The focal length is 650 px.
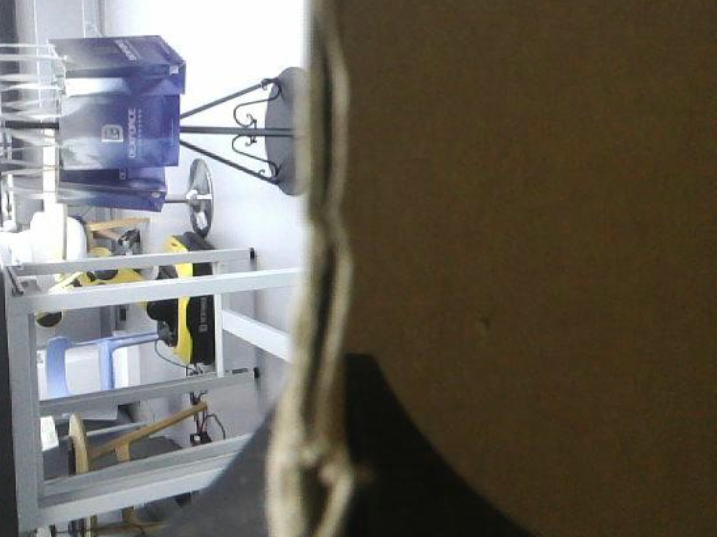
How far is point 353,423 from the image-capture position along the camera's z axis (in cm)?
9.4

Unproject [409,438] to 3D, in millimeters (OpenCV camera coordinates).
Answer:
(7, 23, 89)

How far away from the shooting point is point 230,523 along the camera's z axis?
68 millimetres

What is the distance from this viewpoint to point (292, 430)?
0.293ft

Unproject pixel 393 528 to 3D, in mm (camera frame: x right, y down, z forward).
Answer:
(4, 26, 68)

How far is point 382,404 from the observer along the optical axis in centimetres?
9.8

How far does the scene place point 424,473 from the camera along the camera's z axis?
80 mm

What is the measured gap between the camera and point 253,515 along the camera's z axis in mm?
70

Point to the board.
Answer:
(549, 186)

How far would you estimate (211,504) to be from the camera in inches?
2.84

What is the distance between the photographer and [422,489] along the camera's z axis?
0.077m
